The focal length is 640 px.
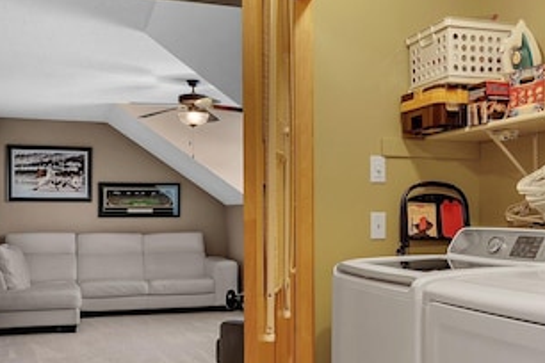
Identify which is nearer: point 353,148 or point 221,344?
point 353,148

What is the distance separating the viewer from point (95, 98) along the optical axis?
6590 millimetres

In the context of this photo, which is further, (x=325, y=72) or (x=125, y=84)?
(x=125, y=84)

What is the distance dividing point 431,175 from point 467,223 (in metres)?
0.26

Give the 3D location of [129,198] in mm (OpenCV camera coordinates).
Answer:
(-1832, 223, 8190)

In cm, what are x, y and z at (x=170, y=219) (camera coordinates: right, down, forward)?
(-133, 50, 829)

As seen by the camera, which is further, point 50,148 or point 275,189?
point 50,148

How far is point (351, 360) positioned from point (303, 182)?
27.5 inches

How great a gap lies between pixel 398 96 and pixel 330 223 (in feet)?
1.97

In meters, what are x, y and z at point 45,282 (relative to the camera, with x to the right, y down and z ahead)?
(-2.49, 1.11, 7.02)

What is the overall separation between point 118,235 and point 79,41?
372 centimetres

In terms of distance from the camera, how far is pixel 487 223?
8.92ft

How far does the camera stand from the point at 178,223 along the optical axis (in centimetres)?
833

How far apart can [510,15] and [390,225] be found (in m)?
1.00

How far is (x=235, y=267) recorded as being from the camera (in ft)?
24.7

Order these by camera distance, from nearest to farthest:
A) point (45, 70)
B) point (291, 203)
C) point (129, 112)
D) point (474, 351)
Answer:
point (474, 351) → point (291, 203) → point (45, 70) → point (129, 112)

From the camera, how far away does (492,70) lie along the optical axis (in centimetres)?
249

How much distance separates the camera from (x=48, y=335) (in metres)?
5.96

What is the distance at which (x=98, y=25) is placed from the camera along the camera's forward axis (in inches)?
164

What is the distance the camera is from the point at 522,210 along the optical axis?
238 centimetres

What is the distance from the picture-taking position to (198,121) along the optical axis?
18.8 feet

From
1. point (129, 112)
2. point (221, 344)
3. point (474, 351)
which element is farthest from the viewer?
point (129, 112)

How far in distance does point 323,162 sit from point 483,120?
0.62 metres
